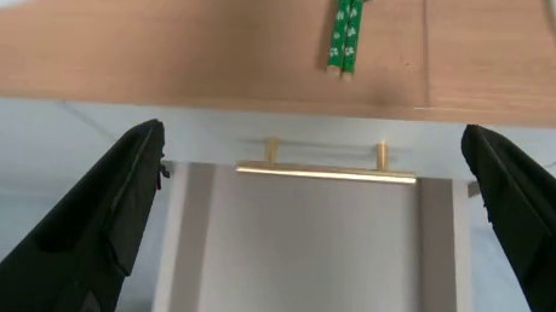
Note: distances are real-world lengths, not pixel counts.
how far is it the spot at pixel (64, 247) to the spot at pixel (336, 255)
21.3in

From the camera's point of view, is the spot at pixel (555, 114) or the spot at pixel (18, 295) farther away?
the spot at pixel (555, 114)

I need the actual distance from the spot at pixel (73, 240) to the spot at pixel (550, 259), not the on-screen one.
4.0in

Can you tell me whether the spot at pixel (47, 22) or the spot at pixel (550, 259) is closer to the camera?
the spot at pixel (550, 259)

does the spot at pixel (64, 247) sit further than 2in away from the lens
yes

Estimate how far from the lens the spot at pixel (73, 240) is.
3.3in

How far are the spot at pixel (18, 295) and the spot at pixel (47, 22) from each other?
9.6in

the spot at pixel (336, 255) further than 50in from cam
no

